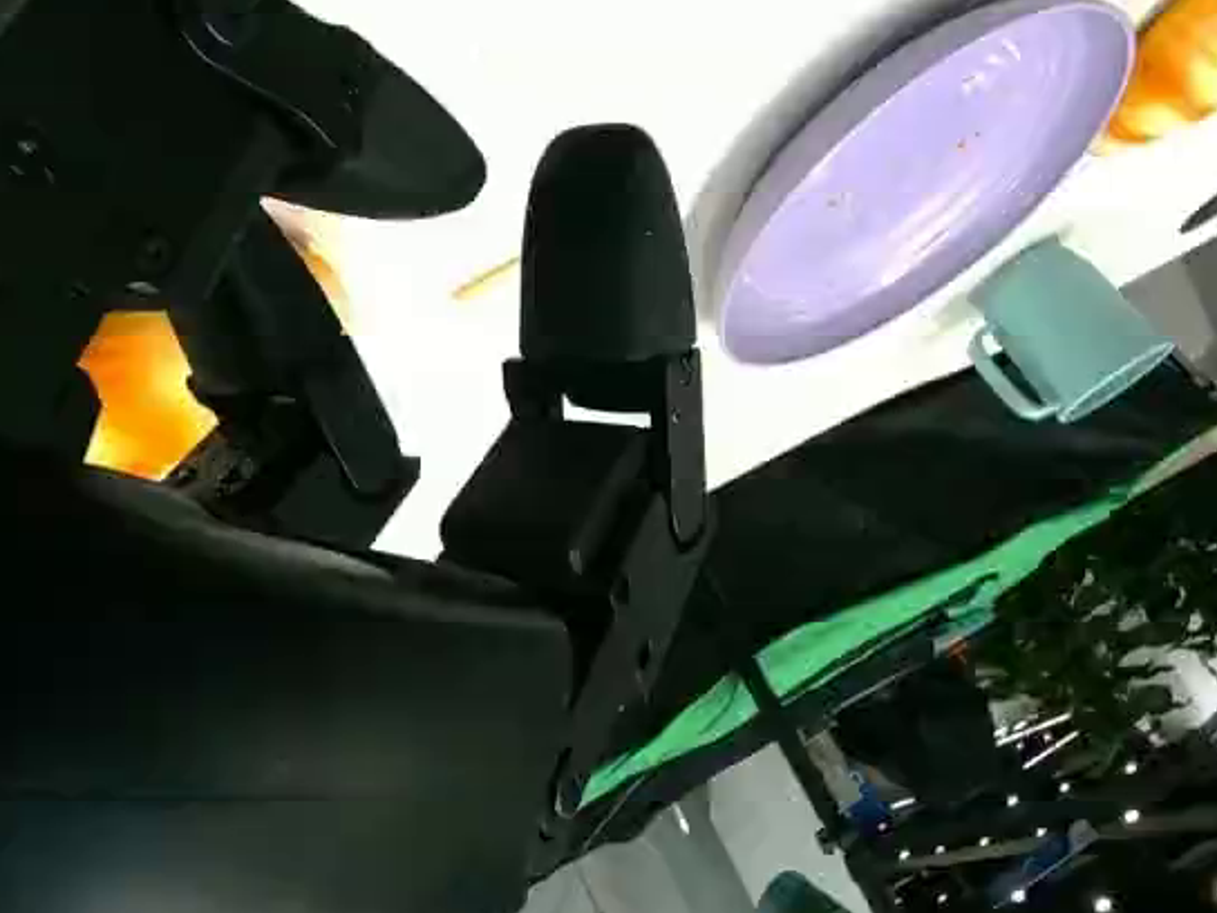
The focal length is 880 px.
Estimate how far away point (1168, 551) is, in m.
3.44
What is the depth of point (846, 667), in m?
1.29
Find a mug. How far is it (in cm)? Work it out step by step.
Location: (1074, 339)
Opposite edges: (993, 390), (1113, 286)
Apparent size = √((1113 − 993)² + (390 − 286)²) = 159 px
Real size ≈ 9.3 cm
Distance from the camera = focal length × real size / apparent size = 880 × 9.3 / 159 = 51.5 cm
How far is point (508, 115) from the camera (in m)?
0.24
